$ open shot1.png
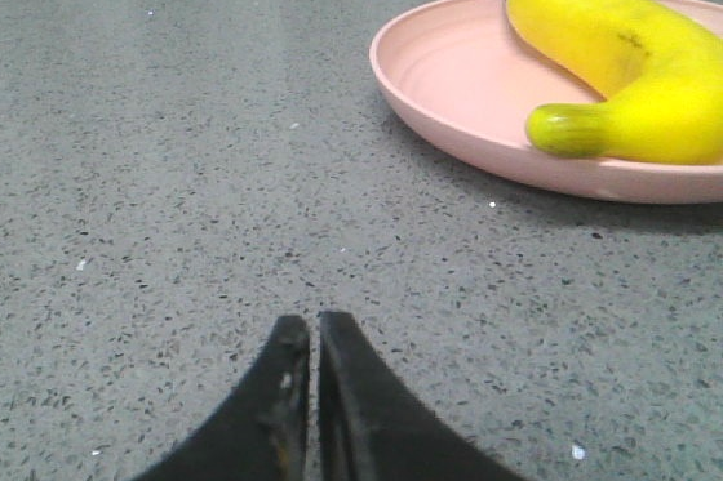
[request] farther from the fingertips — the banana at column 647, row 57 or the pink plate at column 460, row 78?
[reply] the pink plate
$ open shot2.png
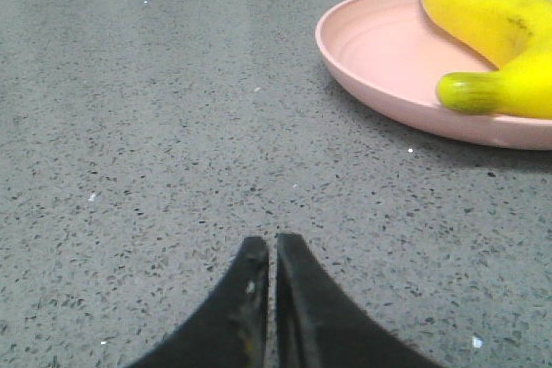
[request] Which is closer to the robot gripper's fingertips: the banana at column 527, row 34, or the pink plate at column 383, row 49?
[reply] the banana
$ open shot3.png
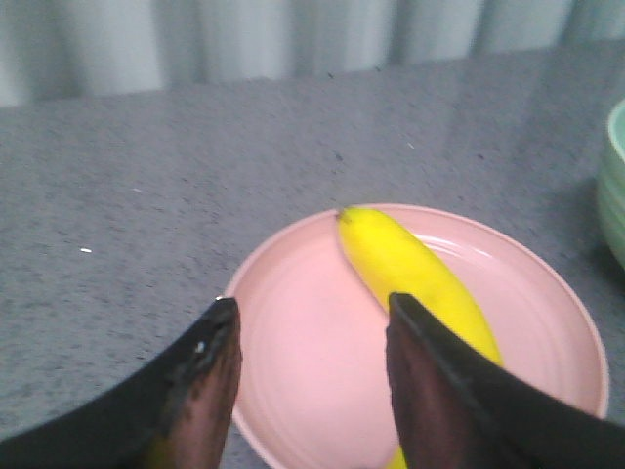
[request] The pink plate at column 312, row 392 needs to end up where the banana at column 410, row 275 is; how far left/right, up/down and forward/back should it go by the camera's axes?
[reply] right 5.3 centimeters, up 5.9 centimeters, forward 1.2 centimeters
